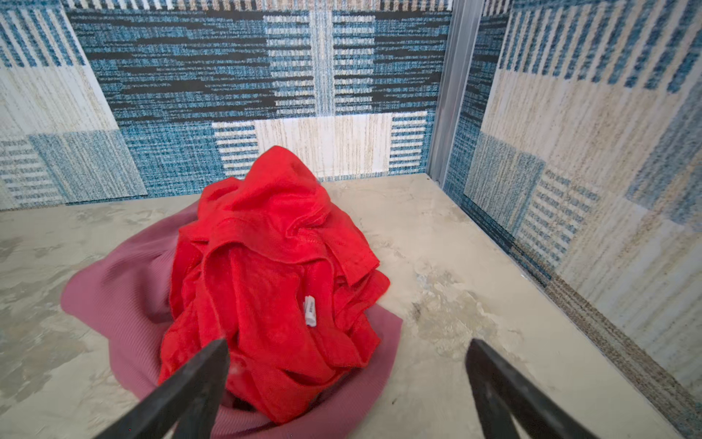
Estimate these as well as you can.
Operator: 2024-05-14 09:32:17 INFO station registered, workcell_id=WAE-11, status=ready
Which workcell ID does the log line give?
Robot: WAE-11
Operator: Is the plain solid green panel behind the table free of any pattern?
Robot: No, it's patterned in blue, cream and black.
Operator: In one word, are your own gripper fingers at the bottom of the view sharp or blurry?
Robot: Blurry
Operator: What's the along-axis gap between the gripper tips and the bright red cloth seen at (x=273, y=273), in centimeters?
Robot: Estimated 9.5 centimeters.
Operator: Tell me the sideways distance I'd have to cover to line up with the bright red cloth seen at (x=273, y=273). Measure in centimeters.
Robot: Roughly 5.6 centimeters to the left for the bright red cloth seen at (x=273, y=273).
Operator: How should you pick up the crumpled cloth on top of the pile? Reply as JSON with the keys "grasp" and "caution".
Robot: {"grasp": "pinch a raised fold near the top of the cloth and lift slowly", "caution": "avoid catching the fabric underneath in the same grip"}
